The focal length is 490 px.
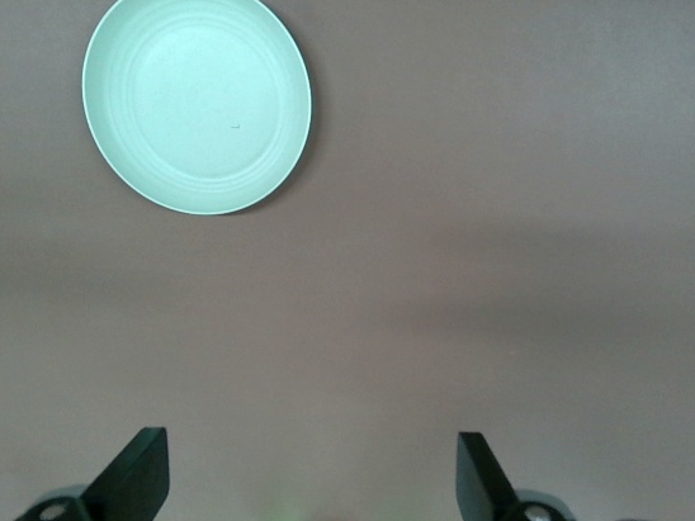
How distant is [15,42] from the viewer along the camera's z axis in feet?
1.623

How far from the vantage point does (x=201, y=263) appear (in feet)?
1.844

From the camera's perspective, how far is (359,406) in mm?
617

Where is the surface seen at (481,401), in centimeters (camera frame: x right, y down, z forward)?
(16.8, 17.7, 61.3)

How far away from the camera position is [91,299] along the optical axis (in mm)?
577

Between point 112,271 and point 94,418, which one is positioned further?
point 94,418

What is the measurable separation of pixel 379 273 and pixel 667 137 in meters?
0.340

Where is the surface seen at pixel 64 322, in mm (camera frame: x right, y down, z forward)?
(-340, 75, 586)

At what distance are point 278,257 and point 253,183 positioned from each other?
3.54 inches

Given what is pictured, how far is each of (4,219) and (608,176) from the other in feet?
2.204

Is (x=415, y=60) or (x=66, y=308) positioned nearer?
(x=415, y=60)

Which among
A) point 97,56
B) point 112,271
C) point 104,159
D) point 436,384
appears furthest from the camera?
point 436,384

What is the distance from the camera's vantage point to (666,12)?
482 mm

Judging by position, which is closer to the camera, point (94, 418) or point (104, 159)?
point (104, 159)

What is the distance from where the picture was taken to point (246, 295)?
574 mm

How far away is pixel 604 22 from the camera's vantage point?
1.590 feet

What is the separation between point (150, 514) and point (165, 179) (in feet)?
1.450

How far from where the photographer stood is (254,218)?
1.791 ft

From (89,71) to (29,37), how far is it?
0.079 metres

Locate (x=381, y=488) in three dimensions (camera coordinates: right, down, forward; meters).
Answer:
(0.045, 0.306, 0.654)

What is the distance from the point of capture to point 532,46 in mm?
492

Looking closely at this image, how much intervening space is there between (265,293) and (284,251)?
0.056 metres

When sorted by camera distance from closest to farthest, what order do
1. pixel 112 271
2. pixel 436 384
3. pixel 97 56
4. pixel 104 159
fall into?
pixel 97 56
pixel 104 159
pixel 112 271
pixel 436 384
